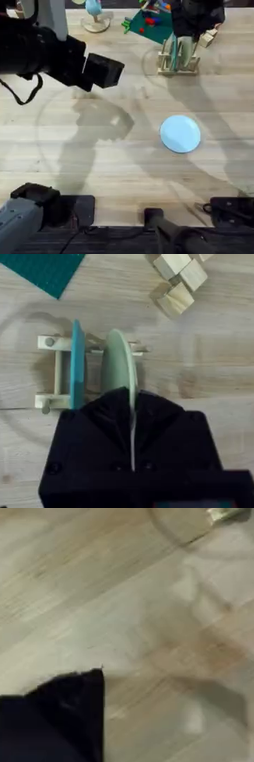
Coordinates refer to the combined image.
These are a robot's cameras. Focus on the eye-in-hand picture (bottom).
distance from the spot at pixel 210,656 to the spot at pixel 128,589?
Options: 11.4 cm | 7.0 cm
11.4 cm
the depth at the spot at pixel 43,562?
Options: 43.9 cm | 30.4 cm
43.9 cm
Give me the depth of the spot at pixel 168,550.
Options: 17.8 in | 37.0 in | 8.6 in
17.8 in
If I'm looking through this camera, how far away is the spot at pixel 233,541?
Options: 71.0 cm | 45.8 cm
45.8 cm
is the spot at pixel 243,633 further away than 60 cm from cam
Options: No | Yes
No
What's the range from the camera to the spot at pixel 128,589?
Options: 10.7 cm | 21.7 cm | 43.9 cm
43.9 cm
